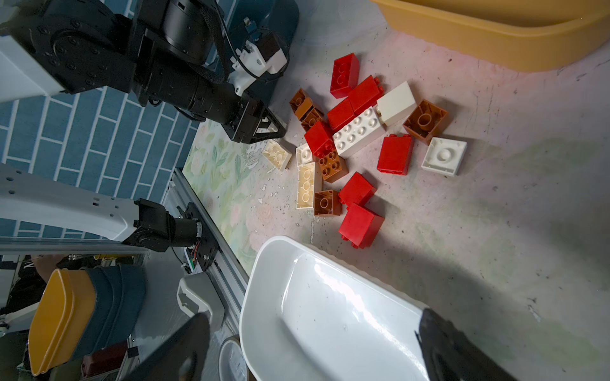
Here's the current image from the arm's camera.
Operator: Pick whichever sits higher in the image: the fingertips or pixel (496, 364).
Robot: the fingertips
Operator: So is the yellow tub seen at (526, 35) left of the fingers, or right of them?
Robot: right
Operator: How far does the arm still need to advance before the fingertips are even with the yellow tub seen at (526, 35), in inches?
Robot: about 4.9 inches
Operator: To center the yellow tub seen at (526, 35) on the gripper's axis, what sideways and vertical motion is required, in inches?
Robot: 6.1 inches right, 4.6 inches up
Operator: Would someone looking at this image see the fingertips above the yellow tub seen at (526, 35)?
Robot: no
